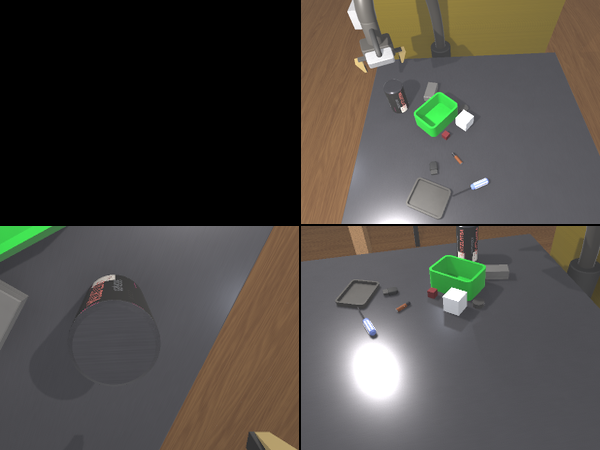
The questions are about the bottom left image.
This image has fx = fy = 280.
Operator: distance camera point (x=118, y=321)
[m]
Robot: The z-distance from the camera to point (x=118, y=321) is 0.184m.
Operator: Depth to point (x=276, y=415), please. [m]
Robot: Along the camera's viewing axis, point (x=276, y=415) is 1.326m out.
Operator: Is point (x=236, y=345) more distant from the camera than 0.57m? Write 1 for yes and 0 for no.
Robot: 1
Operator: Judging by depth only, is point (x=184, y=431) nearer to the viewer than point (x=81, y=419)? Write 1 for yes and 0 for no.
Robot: 0
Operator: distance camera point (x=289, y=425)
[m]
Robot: Point (x=289, y=425) lies at roughly 1.354m from the camera.
